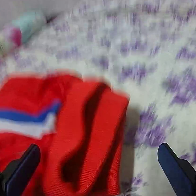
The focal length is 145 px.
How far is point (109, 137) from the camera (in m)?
0.11
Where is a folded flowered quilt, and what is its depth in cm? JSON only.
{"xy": [4, 43], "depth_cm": 44.8}
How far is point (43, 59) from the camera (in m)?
0.36
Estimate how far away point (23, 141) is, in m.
0.13
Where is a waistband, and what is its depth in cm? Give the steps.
Pixel: (94, 144)
Endpoints: (54, 137), (121, 144)
Apparent size = √((121 - 54)² + (144 - 137)²) = 67 px
Real size ≈ 5.3 cm
Distance = focal length · real size / apparent size = 145 · 5.3 / 67 = 11.5 cm
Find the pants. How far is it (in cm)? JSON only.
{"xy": [23, 99], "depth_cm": 17.1}
